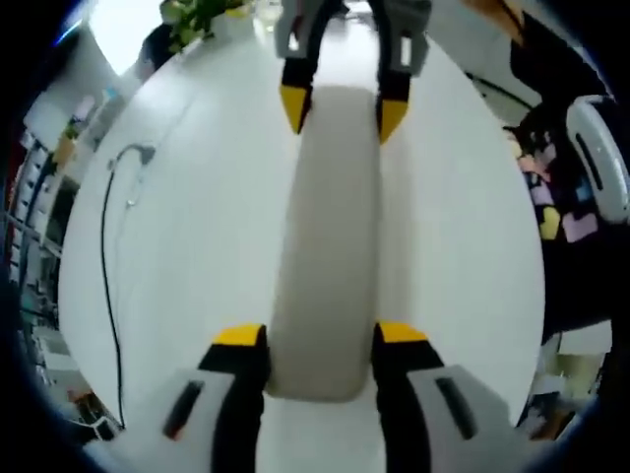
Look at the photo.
The Euclidean distance from the cutlery case at (325, 245) to the surface at (467, 310) measures 5.7 inches.
The estimated distance from the white table at (198, 245) to the surface at (219, 166) is 3.9 inches.
Of the white table at (198, 245) and the surface at (229, 137), the camera is closer to the white table at (198, 245).
Of the cutlery case at (325, 245) and the surface at (467, 310), the more distant from the viewpoint is the surface at (467, 310).
